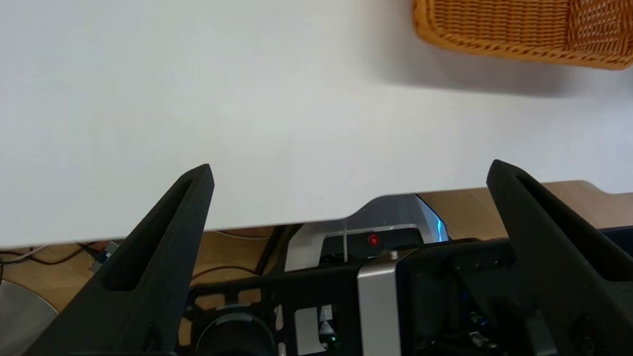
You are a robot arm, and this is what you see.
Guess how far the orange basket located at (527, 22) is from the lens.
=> 50.5 centimetres.
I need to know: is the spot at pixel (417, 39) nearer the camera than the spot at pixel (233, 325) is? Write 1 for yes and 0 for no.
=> 0
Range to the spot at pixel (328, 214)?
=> Around 45.2 centimetres.
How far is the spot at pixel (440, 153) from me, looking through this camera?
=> I'd say 47.9 centimetres.
